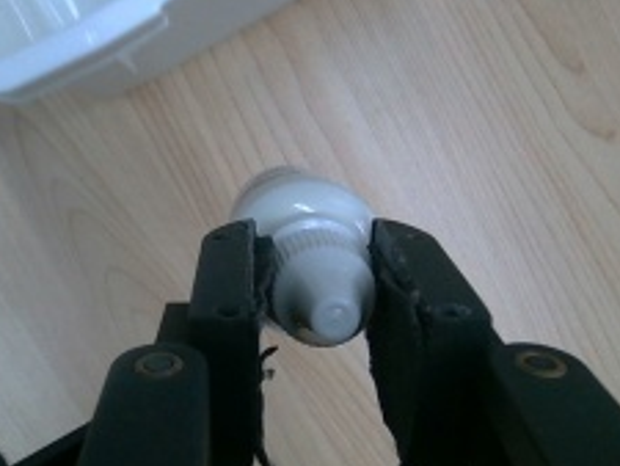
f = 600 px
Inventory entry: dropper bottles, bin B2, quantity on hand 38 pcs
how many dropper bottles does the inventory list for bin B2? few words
38 pcs
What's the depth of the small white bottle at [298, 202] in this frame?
Approx. 115 mm.
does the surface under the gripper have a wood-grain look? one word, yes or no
Yes
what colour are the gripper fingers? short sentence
The gripper fingers are black.
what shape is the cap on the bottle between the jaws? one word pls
Conical
